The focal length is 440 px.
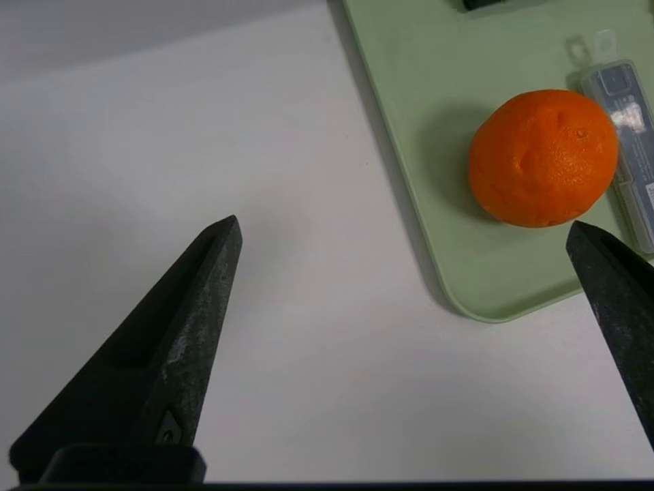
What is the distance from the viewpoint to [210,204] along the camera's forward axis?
10.35 inches

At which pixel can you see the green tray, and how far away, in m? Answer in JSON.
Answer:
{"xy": [425, 103], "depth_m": 0.272}

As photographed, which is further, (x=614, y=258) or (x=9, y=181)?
(x=9, y=181)

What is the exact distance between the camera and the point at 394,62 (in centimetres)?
27.3

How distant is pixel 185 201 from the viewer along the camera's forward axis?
263 millimetres

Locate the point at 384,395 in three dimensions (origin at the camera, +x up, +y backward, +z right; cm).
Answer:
(-8.9, -25.9, 3.5)

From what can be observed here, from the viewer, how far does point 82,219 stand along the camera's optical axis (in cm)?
25.9

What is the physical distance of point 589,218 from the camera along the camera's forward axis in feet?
0.89

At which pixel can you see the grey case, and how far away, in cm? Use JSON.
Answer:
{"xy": [642, 153], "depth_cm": 26.0}

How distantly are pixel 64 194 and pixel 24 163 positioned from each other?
0.091 feet

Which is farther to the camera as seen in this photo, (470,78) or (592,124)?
(470,78)

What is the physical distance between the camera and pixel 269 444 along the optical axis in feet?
0.83

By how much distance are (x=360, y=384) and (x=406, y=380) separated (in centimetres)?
2.8

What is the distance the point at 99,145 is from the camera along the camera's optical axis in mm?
263

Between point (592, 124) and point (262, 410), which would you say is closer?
point (592, 124)

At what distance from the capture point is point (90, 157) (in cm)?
26.2

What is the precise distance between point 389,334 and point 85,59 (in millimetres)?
239

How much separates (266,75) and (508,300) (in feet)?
0.67

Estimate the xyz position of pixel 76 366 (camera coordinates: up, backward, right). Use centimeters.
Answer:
(-6.6, -25.3, -13.7)
